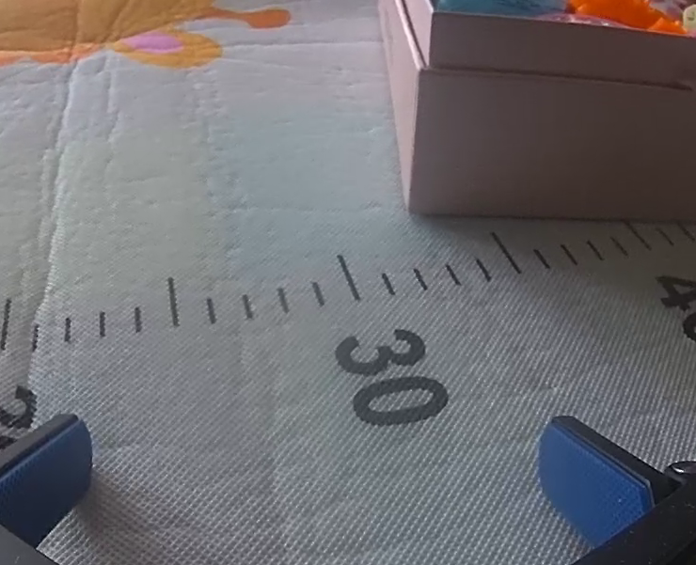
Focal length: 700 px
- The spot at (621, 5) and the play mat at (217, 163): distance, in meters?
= 0.179
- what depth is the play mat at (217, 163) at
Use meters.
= 0.244
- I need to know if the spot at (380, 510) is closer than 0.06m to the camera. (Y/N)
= N.
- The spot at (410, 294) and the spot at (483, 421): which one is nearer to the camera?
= spot at (483, 421)
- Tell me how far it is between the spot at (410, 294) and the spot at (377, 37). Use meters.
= 0.192
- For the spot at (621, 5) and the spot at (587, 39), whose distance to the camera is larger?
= spot at (621, 5)
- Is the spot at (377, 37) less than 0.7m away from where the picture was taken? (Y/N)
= Y.
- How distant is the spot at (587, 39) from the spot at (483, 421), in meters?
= 0.109
